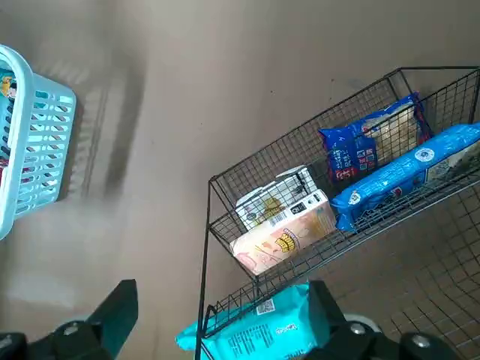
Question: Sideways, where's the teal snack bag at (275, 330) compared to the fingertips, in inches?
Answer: right by 1.4 inches

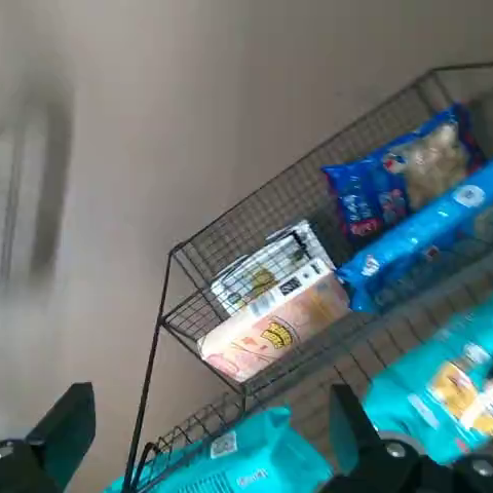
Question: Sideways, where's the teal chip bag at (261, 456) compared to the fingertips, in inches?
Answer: right by 0.9 inches

